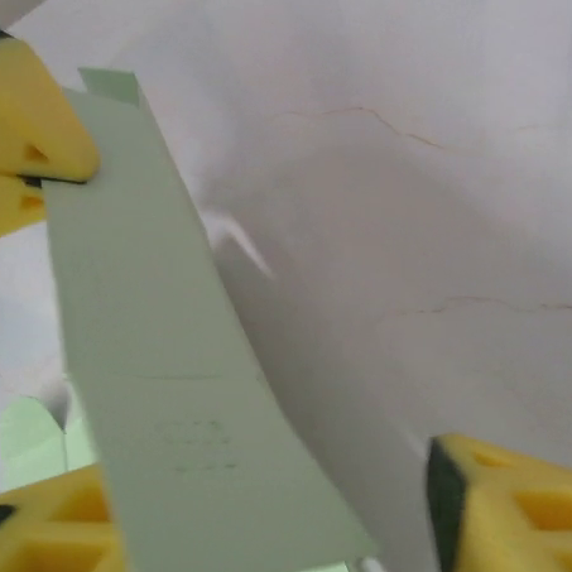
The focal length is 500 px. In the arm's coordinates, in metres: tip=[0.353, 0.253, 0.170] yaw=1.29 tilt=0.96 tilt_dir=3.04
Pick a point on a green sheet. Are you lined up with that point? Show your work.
Green sheet: pixel (191, 369)
Where the gripper would land, going straight down: (410, 498)
Offset right in the image: about -0.023 m
Offset up in the image: about 0.014 m
Image right, in the arm's axes = (cos(yaw), sin(yaw)) = (cos(1.29), sin(1.29)) = (0.277, 0.961)
Image up, in the arm's axes = (-sin(yaw), cos(yaw)) = (-0.961, 0.277)
Move = offset right * image right + offset up * image up = -0.023 * (0.277, 0.961) + 0.014 * (-0.961, 0.277) = (-0.020, -0.018) m
Goal = tip + move = (0.353, 0.253) + (-0.020, -0.018) = (0.333, 0.235) m
Distance to move = sqrt((-0.020)^2 + (-0.018)^2) = 0.027 m
Lined up (within 0.02 m)? 0.027 >= 0.02, so no
